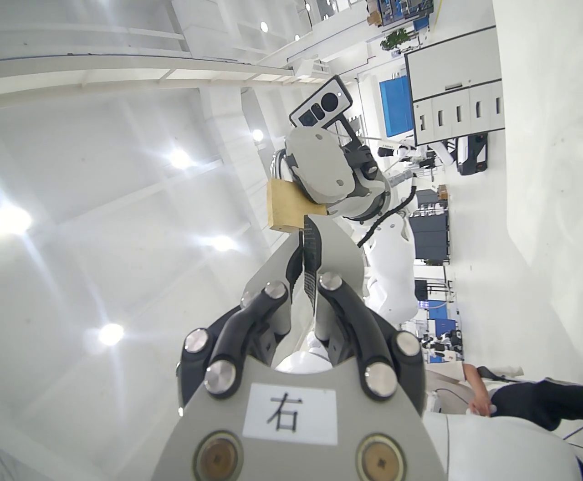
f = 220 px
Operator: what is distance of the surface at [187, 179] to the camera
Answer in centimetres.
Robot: 427.8 centimetres
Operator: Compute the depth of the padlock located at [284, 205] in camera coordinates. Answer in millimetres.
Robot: 138 millimetres
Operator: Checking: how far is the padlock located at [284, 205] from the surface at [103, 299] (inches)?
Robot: 174.1 inches
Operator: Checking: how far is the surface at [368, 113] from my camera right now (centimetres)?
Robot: 667.9 centimetres
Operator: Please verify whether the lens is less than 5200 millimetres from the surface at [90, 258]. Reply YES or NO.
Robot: YES
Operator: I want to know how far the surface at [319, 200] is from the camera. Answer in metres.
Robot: 0.145 metres
